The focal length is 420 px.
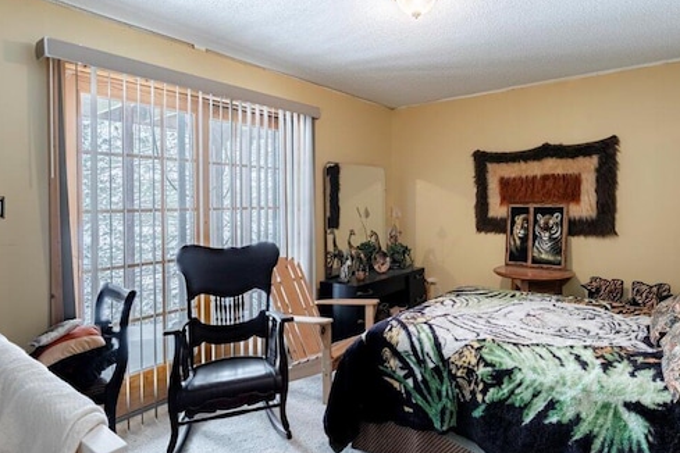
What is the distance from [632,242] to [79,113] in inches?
161

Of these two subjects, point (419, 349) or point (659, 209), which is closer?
point (419, 349)

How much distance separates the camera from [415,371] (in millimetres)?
2057

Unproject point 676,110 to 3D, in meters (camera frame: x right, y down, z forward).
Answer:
(2.67, -0.92, 3.08)

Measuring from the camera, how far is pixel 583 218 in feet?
11.6

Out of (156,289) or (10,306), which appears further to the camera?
(156,289)

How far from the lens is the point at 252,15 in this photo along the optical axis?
2.56m

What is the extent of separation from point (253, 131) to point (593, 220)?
2962 mm

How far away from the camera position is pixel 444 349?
6.62 feet

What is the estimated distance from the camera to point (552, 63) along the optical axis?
323 cm

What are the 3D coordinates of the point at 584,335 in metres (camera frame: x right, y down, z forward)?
(1.32, 0.59, 2.15)

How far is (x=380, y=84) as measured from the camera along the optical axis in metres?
3.91

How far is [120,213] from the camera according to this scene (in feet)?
8.48

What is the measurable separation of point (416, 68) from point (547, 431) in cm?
281

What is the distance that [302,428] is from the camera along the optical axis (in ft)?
8.40

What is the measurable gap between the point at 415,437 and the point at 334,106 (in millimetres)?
3079

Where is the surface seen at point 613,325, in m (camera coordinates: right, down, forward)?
(1.59, 0.58, 2.31)

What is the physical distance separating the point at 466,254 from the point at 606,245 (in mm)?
1317

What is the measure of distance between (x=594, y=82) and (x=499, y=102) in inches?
33.3

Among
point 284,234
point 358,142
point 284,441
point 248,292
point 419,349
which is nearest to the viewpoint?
point 419,349

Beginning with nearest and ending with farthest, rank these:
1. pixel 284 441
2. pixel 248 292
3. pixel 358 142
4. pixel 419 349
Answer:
pixel 419 349 → pixel 284 441 → pixel 248 292 → pixel 358 142

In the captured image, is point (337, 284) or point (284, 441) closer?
point (284, 441)

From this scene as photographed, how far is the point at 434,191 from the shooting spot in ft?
14.9
